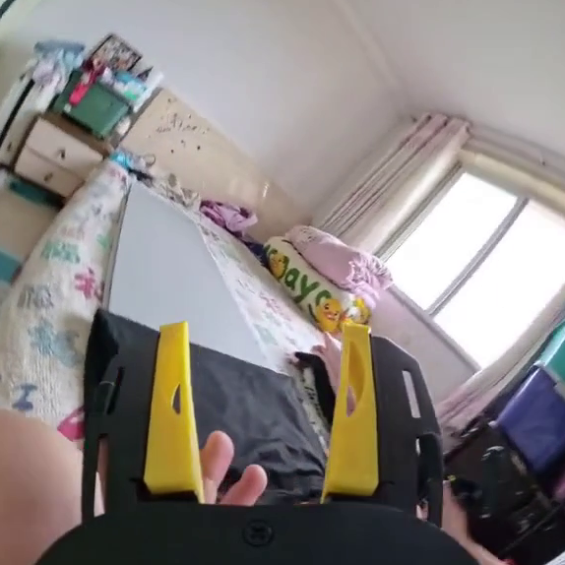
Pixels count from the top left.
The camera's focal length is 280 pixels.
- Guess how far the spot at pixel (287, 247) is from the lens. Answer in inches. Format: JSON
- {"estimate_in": 80.1}
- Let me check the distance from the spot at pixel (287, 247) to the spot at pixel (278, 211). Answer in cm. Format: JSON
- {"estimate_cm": 76.6}
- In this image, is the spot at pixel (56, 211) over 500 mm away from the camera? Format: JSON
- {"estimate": true}
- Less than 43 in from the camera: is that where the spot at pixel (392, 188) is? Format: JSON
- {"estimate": false}
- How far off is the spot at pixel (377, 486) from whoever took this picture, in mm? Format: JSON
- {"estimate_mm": 54}
